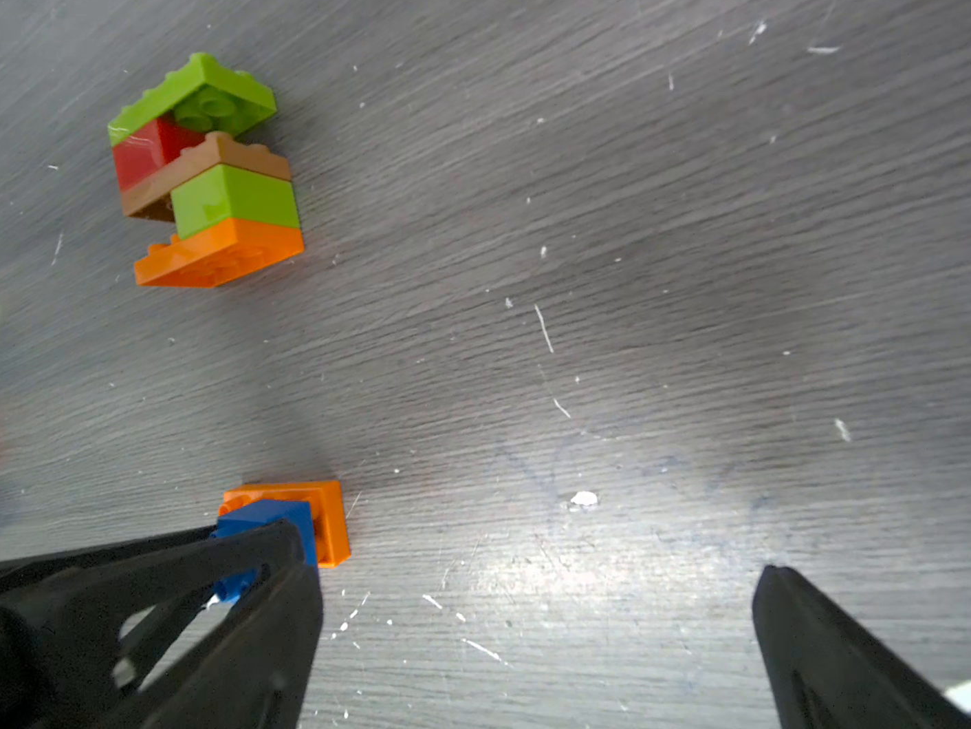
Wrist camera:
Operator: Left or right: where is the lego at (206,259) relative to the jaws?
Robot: left
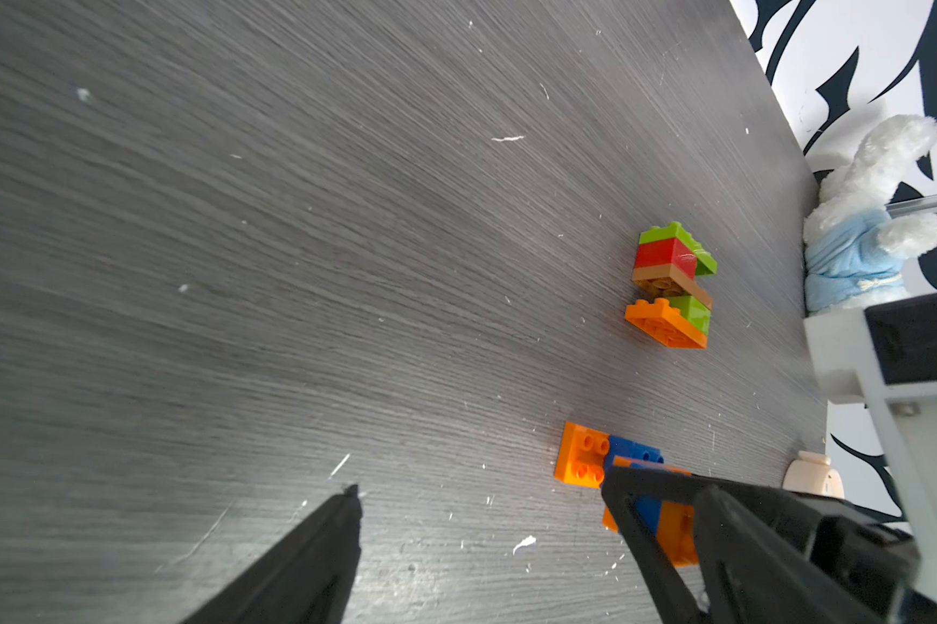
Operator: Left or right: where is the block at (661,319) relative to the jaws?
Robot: right
